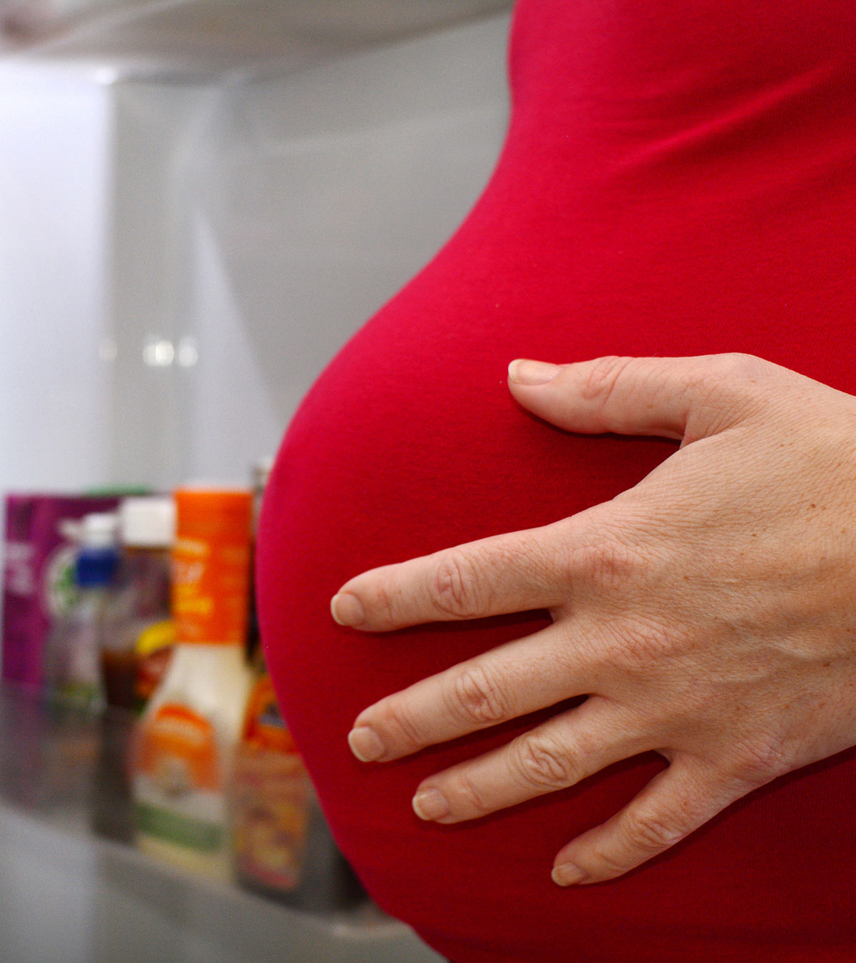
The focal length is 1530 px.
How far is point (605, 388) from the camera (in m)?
0.499
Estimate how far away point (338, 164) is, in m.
1.074
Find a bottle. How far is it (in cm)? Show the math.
Position in the image: (200, 688)
Opposite edges: (179, 864), (220, 491)
Size in pixels = √((220 - 179)² + (864 - 491)²) = 375 px
Physical size ≈ 20.5 cm
Distance = focal length · physical size / size in pixels = 1530 · 20.5 / 375 = 83.6 cm
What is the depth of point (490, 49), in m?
0.978
